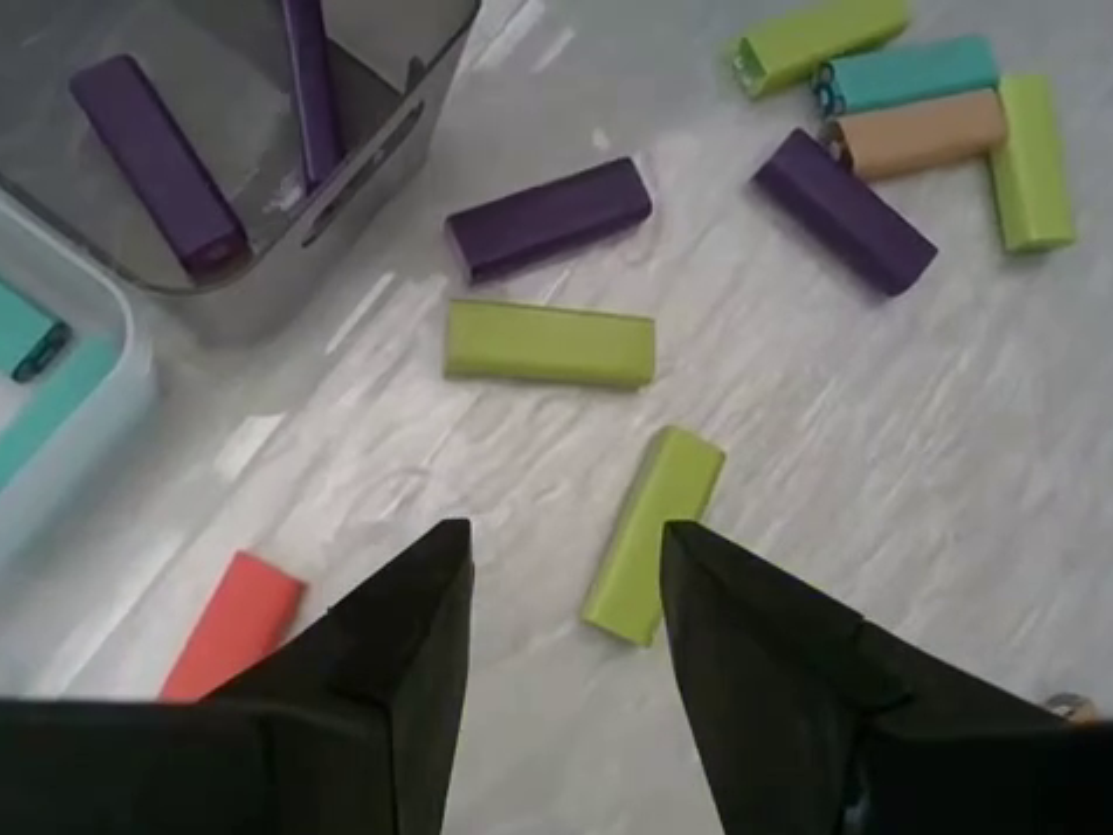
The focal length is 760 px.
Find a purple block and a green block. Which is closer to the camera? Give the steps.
Purple block: at (812, 188), depth ≈ 29.6 cm
Green block: at (672, 487), depth ≈ 26.5 cm
Depths: 26.5 < 29.6
Closer: green block
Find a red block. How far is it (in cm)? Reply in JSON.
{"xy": [246, 618], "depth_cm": 23.9}
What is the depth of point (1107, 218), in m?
0.33
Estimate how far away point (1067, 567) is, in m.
0.30
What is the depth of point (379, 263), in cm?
28.0
